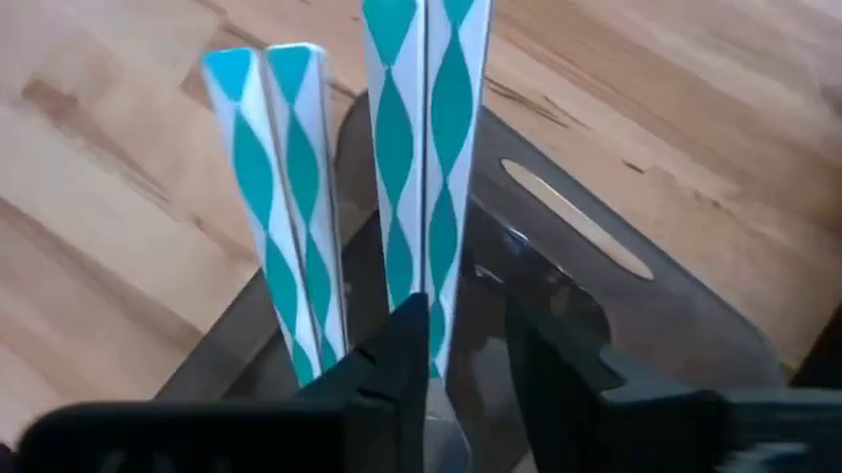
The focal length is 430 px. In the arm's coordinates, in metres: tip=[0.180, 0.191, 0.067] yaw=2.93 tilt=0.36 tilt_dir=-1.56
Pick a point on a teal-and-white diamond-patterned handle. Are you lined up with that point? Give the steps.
Teal-and-white diamond-patterned handle: at (229, 66)
Where the gripper would land: (468, 277)
Offset right in the picture ≈ -0.065 m
Offset up in the picture ≈ 0.065 m
Picture right, in the arm's axes = (cos(yaw), sin(yaw)) = (cos(2.93), sin(2.93)) = (-0.978, 0.210)
Picture up, in the arm's axes = (-sin(yaw), cos(yaw)) = (-0.210, -0.978)
Move = offset right × picture right + offset up × picture up = -0.065 × (-0.978, 0.210) + 0.065 × (-0.210, -0.978) = (0.050, -0.077) m
Goal = tip + move = (0.180, 0.191) + (0.050, -0.077) = (0.230, 0.114) m
Length of the move = √(0.050² + (-0.077)²) = 0.092 m
Lined up (within 0.02 m)? 0.092 ≥ 0.02, so no
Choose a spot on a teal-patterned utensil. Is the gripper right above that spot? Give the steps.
Teal-patterned utensil: at (451, 159)
Where the gripper would land: (468, 277)
Offset right in the picture ≈ -0.005 m
Offset up in the picture ≈ 0.038 m
Picture right, in the arm's axes = (cos(yaw), sin(yaw)) = (cos(2.93), sin(2.93)) = (-0.978, 0.210)
Picture up, in the arm's axes = (-sin(yaw), cos(yaw)) = (-0.210, -0.978)
Move = offset right × picture right + offset up × picture up = -0.005 × (-0.978, 0.210) + 0.038 × (-0.210, -0.978) = (-0.003, -0.038) m
Goal = tip + move = (0.180, 0.191) + (-0.003, -0.038) = (0.177, 0.153) m
Length of the move = √((-0.003)² + (-0.038)²) = 0.038 m
Lined up (within 0.02 m)? 0.038 ≥ 0.02, so no
